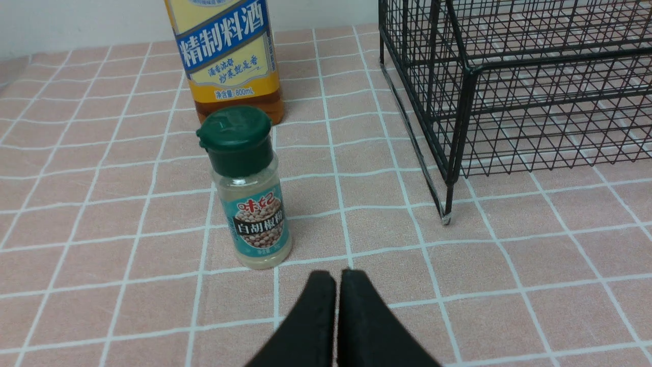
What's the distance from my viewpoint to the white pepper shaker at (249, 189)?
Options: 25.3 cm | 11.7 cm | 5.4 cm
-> 25.3 cm
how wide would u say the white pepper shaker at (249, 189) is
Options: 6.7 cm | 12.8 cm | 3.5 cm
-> 3.5 cm
